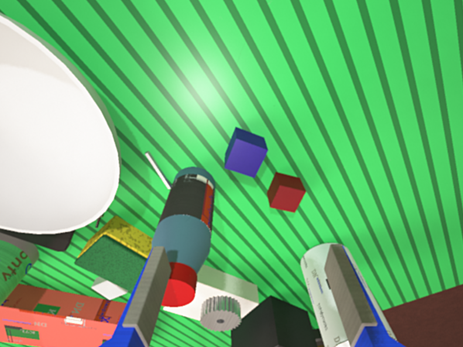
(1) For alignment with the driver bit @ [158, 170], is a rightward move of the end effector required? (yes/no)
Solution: no
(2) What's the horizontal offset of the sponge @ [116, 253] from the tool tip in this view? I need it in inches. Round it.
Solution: Looks like 5 in to the left.
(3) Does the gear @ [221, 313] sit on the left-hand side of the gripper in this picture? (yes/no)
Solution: yes
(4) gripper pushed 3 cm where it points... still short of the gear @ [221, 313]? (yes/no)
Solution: yes
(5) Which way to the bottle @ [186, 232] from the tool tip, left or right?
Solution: The bottle @ [186, 232]? left.
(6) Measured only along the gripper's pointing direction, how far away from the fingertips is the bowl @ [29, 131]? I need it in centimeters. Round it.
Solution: About 11 cm, forward only.
